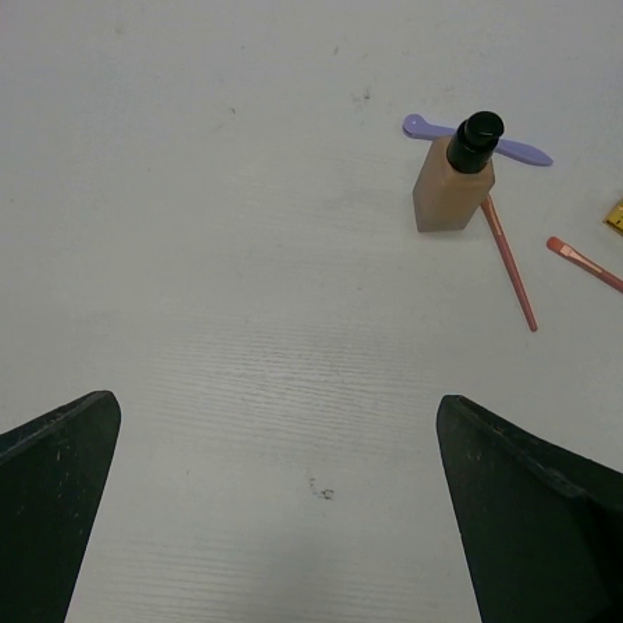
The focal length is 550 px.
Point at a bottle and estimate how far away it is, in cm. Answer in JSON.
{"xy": [456, 180], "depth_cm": 29.5}
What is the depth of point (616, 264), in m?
0.352
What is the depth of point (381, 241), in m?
0.357
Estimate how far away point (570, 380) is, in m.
0.335
